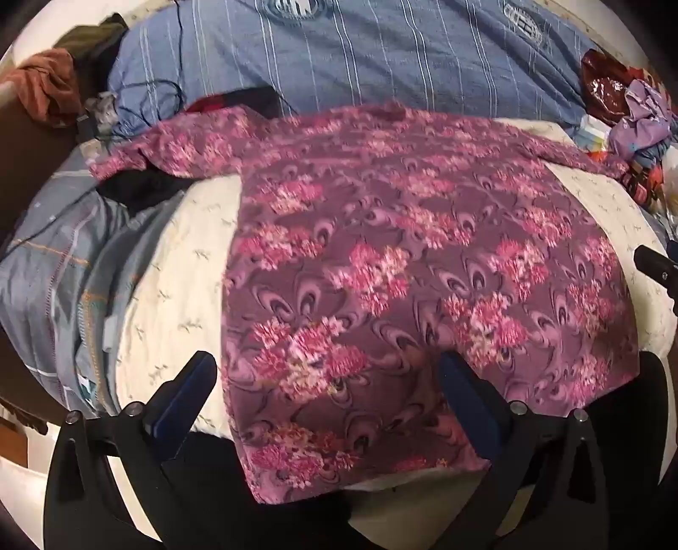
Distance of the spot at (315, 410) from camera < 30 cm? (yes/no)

Yes

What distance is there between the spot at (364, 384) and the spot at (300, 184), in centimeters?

21.0

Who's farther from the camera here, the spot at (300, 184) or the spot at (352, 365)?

spot at (300, 184)

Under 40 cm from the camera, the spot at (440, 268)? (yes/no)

Yes

